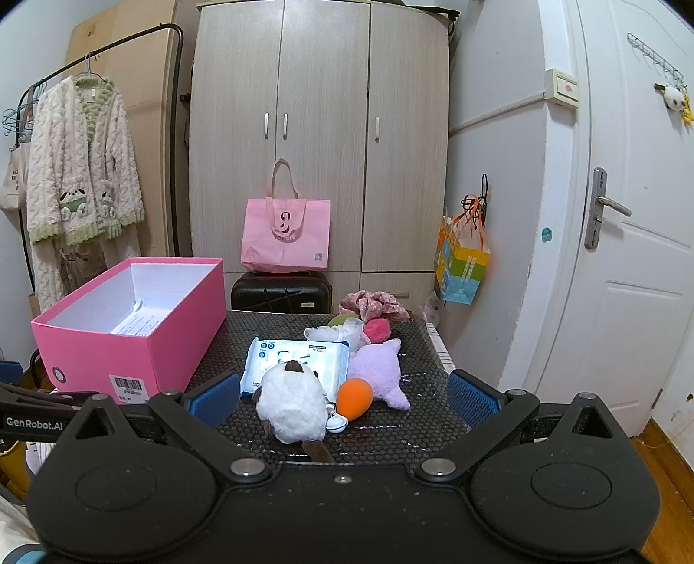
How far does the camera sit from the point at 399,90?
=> approx. 109.0 centimetres
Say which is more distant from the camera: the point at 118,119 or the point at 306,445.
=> the point at 118,119
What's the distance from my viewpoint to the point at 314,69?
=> approx. 101.9 centimetres
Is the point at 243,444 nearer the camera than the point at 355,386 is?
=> yes
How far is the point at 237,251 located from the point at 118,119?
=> approx. 80.0 centimetres
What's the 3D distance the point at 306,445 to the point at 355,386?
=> approx. 8.7 centimetres
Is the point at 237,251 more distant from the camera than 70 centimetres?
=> yes
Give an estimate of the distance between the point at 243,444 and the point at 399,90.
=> approx. 131.0 centimetres
